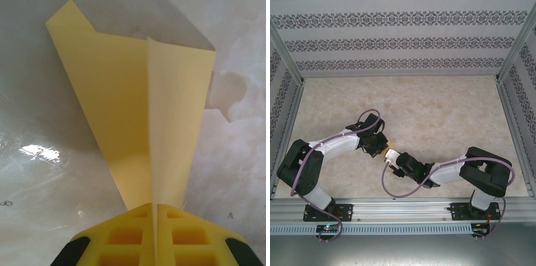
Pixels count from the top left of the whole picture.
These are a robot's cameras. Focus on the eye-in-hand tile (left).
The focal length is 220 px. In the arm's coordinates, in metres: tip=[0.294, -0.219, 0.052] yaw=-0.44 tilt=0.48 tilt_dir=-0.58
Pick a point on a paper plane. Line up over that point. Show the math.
Paper plane: at (149, 110)
Where the gripper would land: (127, 167)
Offset right in the image: about 0.014 m
Offset up in the image: about 0.032 m
Image right, in the arm's axes = (cos(yaw), sin(yaw)) = (cos(-0.44), sin(-0.44)) = (0.905, -0.426)
Image up, in the arm's axes = (-sin(yaw), cos(yaw)) = (0.426, 0.905)
Move = offset right * image right + offset up * image up = 0.014 * (0.905, -0.426) + 0.032 * (0.426, 0.905) = (0.026, 0.023) m
Goal = tip + move = (0.294, -0.219) + (0.026, 0.023) = (0.320, -0.196) m
Length of the move = sqrt(0.026^2 + 0.023^2) = 0.035 m
Lined up to begin with (within 0.02 m)? 0.035 >= 0.02, so no
